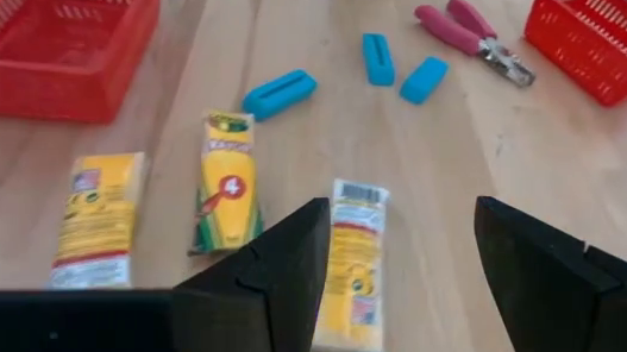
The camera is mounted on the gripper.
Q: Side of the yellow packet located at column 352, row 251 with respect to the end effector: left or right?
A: Left
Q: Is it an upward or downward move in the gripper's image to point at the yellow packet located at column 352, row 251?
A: Down
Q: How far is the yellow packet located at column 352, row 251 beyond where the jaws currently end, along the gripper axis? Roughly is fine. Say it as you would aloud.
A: Eight centimetres
